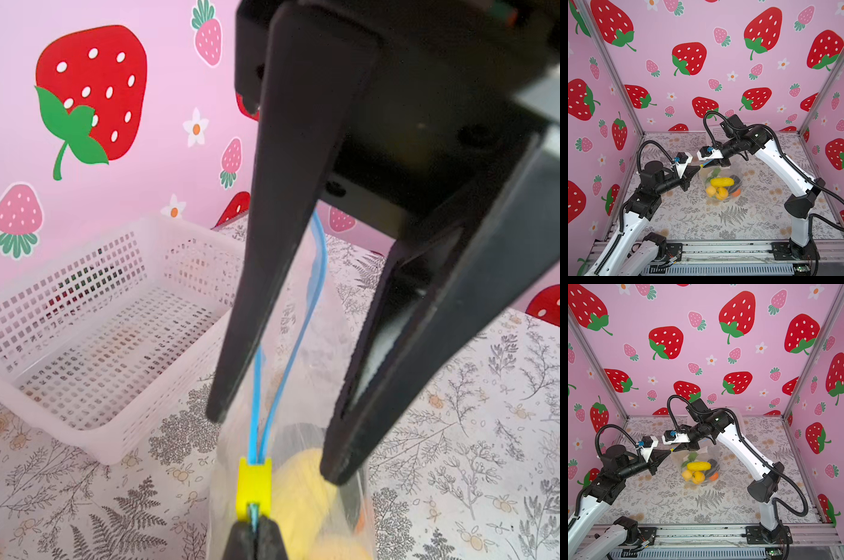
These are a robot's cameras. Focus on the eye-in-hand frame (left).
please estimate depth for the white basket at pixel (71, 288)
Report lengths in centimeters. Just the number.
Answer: 56.7
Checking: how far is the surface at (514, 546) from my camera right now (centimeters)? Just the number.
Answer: 40.0
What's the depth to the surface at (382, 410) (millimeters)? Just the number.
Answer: 90
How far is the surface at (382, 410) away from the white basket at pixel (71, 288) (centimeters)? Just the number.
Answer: 57.8
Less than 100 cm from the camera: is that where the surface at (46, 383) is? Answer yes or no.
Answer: Yes
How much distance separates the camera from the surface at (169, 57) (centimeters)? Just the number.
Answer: 67.2
